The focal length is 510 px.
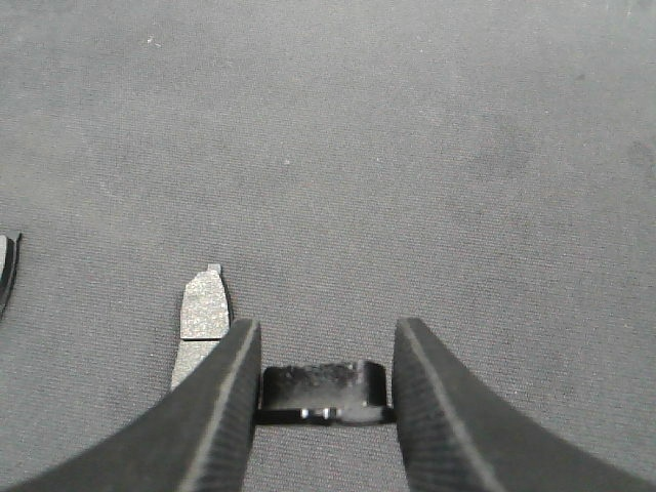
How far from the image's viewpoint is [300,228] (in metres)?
0.38

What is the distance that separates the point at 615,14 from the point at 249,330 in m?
0.49

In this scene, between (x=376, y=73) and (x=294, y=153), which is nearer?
(x=294, y=153)

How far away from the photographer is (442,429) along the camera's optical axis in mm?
79

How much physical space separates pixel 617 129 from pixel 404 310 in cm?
23.0

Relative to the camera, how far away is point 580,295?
0.35 metres

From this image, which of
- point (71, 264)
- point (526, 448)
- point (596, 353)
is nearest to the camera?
point (526, 448)

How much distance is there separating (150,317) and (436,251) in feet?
0.68

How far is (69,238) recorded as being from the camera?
1.252ft

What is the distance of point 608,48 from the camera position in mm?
443

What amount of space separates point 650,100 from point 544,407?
0.27 metres

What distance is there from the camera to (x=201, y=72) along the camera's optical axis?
0.45m

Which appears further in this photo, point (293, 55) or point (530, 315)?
point (293, 55)

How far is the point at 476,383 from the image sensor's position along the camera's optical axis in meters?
0.09

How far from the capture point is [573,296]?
1.152 feet

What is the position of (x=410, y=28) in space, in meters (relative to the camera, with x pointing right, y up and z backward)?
(0.077, 0.183, -0.461)

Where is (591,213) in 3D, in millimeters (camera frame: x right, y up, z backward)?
(196, 13, -376)

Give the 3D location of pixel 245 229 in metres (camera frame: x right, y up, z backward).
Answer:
(-0.060, 0.001, -0.381)

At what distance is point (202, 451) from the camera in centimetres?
6.9

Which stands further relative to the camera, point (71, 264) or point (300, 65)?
point (300, 65)

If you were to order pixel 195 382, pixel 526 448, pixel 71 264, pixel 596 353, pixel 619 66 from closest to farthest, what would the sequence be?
pixel 526 448 → pixel 195 382 → pixel 596 353 → pixel 71 264 → pixel 619 66

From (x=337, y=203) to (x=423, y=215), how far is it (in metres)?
0.07

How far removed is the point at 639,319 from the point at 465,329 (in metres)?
0.12
